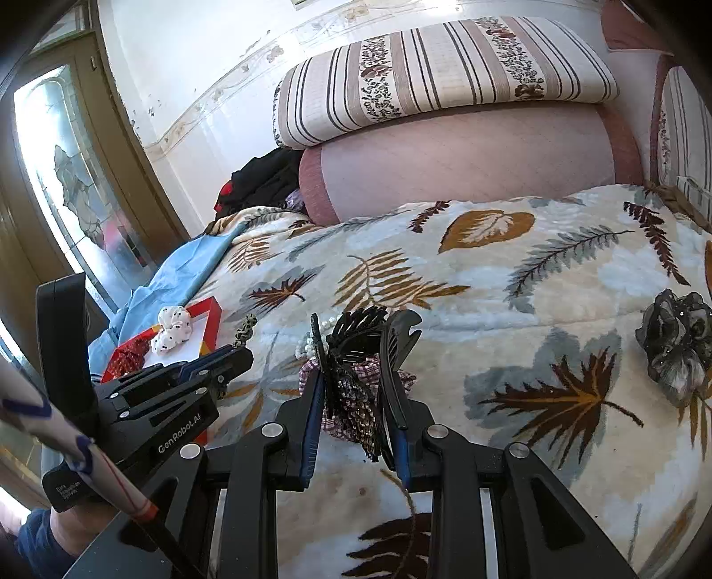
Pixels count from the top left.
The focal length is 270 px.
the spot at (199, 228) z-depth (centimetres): 122
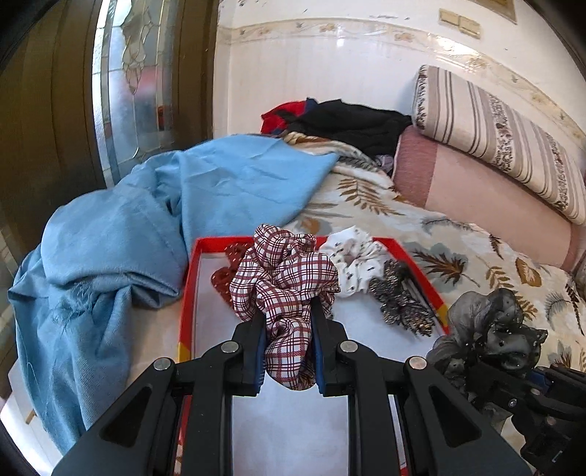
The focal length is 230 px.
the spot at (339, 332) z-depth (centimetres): 9
